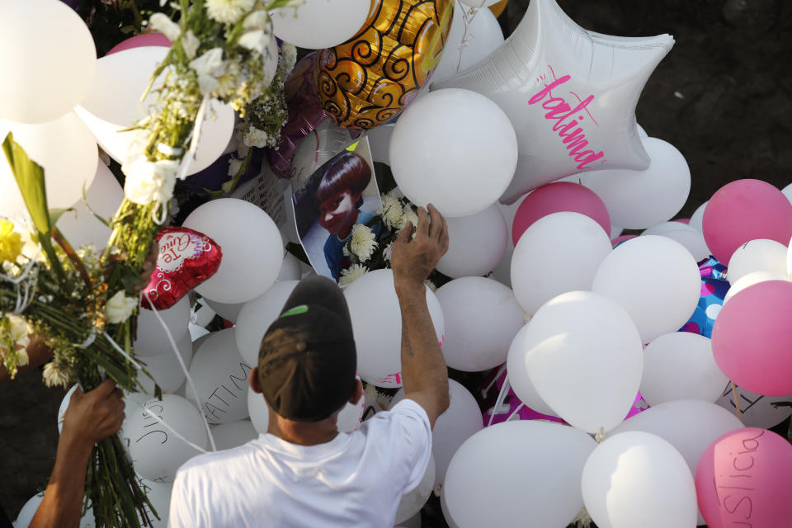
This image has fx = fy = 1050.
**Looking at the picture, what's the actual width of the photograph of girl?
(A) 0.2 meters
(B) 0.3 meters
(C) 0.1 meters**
(A)

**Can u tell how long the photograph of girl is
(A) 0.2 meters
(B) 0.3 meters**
(B)

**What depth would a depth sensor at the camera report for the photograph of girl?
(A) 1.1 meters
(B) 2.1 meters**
(B)

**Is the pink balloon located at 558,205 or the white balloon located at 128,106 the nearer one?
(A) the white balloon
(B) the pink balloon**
(A)

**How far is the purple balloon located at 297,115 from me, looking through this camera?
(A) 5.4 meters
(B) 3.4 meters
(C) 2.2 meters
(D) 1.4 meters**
(C)

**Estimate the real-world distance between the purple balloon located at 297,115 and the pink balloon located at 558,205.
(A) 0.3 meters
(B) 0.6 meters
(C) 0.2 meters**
(B)

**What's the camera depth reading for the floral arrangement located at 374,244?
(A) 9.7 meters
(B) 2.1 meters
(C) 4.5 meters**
(B)

